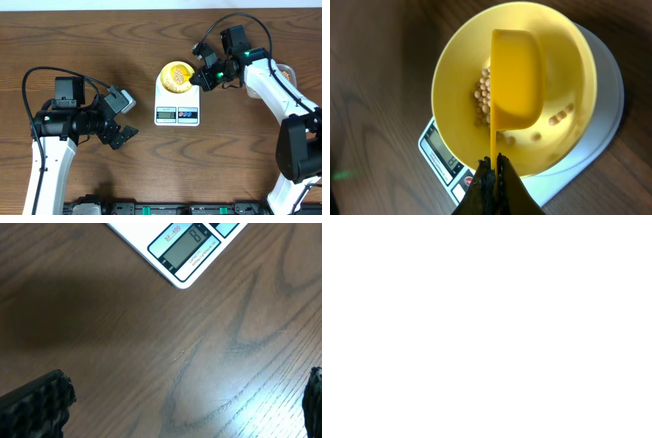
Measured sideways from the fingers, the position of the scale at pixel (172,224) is 19 mm left.
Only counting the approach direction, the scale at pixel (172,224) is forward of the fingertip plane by 215 mm.
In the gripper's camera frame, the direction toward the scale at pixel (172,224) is up.
